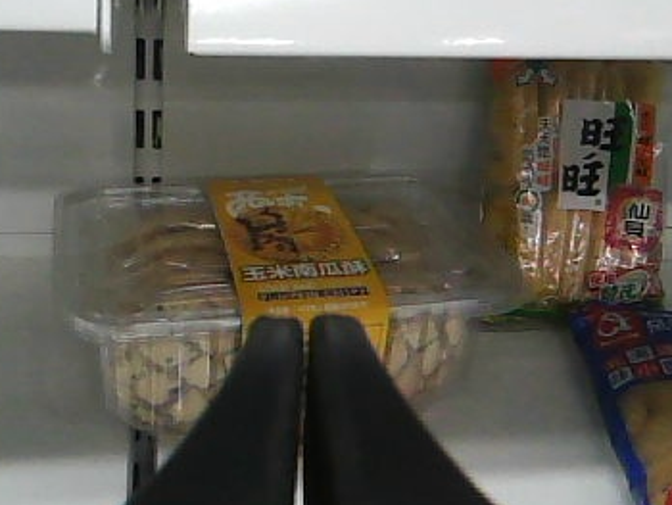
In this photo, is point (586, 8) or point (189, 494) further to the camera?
point (586, 8)

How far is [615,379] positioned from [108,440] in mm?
273

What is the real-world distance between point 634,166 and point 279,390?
21.44 inches

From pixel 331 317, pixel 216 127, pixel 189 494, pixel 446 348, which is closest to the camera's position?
pixel 189 494

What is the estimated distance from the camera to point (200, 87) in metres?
0.611

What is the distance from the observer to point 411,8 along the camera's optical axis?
0.730 feet

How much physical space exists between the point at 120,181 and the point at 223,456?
0.571 m

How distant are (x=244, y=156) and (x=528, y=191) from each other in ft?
0.622

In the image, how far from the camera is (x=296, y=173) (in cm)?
65.1

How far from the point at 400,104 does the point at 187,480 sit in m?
0.571

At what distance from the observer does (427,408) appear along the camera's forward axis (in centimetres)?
52.9

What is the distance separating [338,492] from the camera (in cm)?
8.2

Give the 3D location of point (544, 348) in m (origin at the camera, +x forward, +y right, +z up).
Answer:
(0.600, 0.128, -0.058)

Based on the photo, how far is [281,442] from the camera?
88 millimetres

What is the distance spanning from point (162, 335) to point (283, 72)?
236mm

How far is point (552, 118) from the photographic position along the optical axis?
59.0 centimetres

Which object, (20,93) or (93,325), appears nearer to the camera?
(93,325)

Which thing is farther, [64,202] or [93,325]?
[64,202]

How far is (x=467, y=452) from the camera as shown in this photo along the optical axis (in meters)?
0.509

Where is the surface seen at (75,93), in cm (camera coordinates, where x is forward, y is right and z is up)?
(60.1, -16.8, 10.3)

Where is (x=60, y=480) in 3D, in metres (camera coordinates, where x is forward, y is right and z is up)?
(0.471, -0.133, -0.110)

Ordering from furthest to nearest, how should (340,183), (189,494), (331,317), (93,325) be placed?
1. (340,183)
2. (93,325)
3. (331,317)
4. (189,494)

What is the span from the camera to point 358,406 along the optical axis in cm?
9.4
